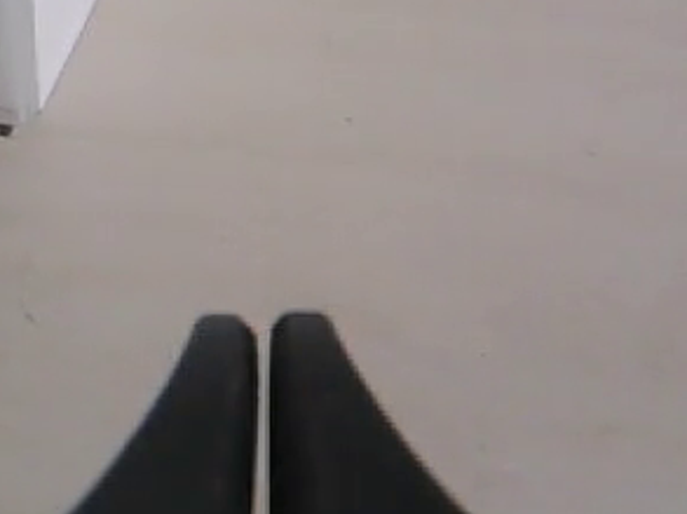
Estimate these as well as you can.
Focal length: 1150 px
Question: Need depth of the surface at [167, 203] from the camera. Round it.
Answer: 0.45 meters

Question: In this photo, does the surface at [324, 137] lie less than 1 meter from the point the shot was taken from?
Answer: Yes

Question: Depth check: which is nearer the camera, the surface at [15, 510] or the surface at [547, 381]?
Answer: The surface at [15, 510]

